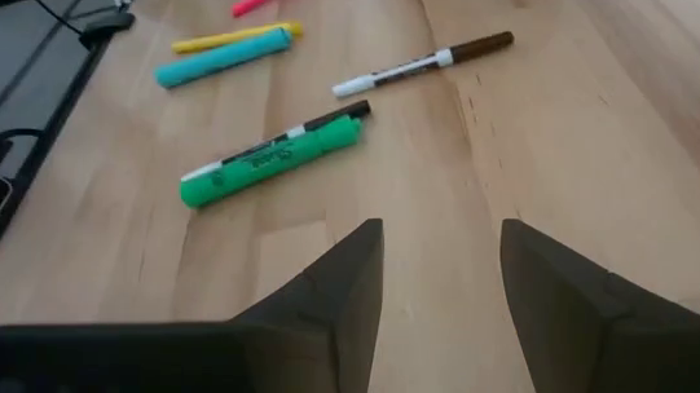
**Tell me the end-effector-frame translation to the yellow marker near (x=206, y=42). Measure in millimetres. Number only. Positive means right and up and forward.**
[-196, 27, 306]

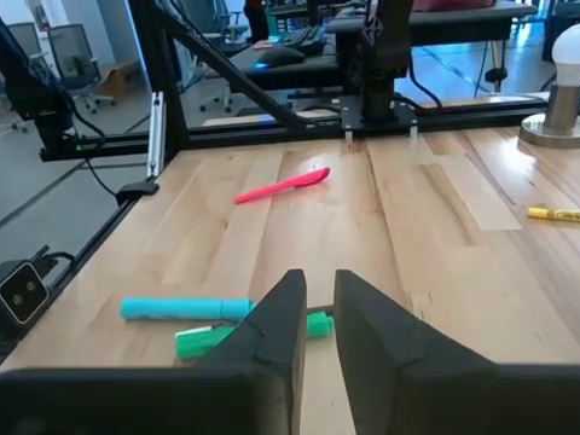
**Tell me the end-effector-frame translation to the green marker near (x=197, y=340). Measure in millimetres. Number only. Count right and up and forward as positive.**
[-77, -135, 152]

